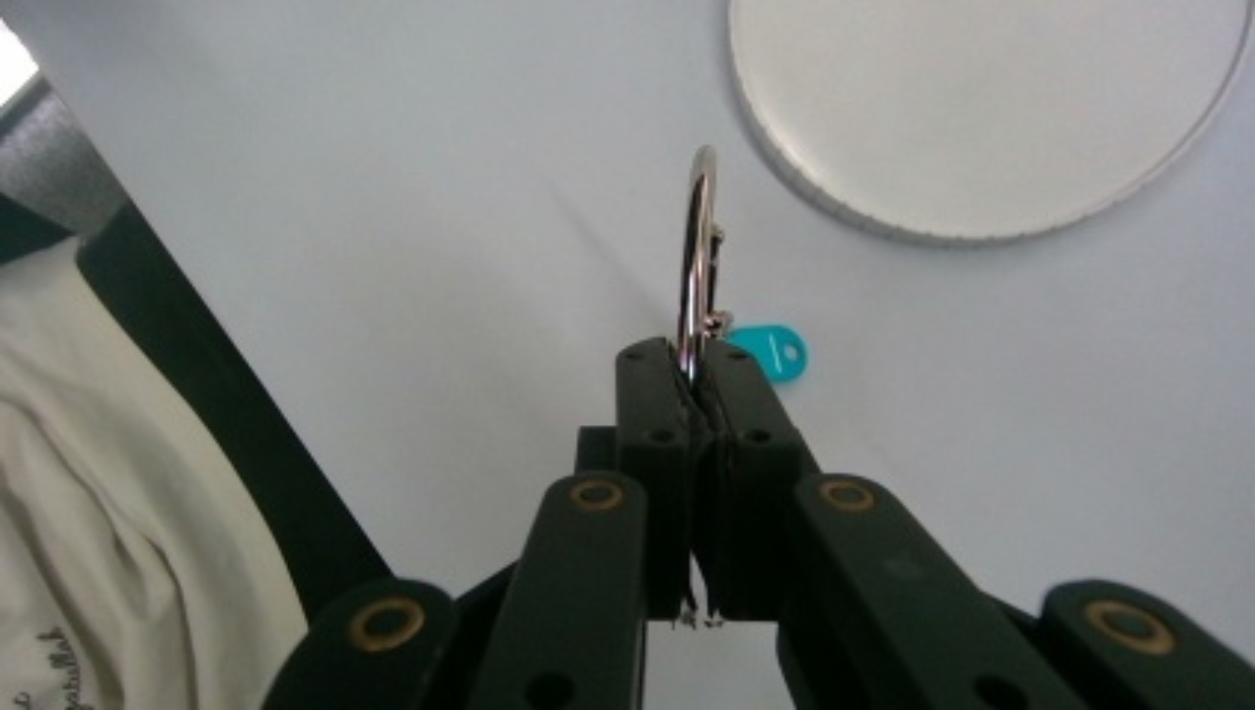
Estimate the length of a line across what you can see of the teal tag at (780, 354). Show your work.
Physical span ≈ 2.5 cm
Opposite edges: (750, 326), (800, 372)
Span in the image = √((800 − 750)² + (372 − 326)²) = 68 px
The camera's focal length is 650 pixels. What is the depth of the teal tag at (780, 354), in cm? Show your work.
Distance = focal length × physical span / span in the image = 650 × 2.5 / 68 = 23.9 cm
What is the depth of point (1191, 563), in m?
0.217
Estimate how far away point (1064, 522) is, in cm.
22.4
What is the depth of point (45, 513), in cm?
32.7
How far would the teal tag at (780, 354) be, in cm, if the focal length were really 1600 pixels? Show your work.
Distance = focal length × physical span / span in the image = 1600 × 2.5 / 68 = 58.8 cm
